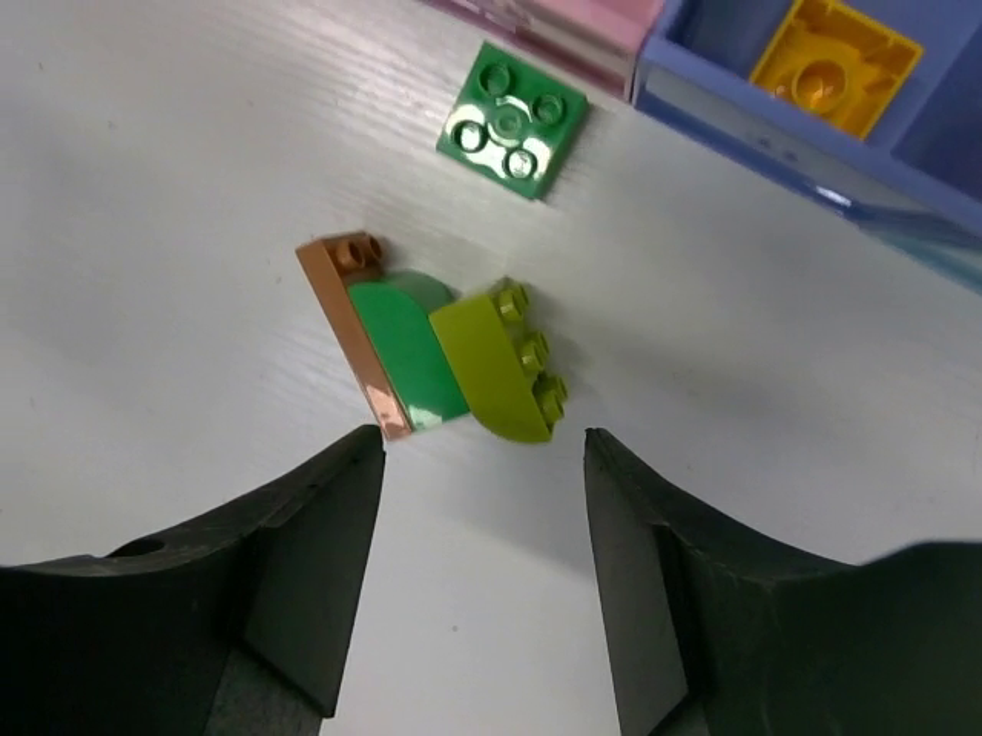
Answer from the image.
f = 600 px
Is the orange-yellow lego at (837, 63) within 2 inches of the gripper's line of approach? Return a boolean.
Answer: false
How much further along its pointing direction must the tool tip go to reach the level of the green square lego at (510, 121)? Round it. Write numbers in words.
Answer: three inches
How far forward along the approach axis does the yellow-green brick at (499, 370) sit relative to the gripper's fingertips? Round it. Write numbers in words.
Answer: one inch
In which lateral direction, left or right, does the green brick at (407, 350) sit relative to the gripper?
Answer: left
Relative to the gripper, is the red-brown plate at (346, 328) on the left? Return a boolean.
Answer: true
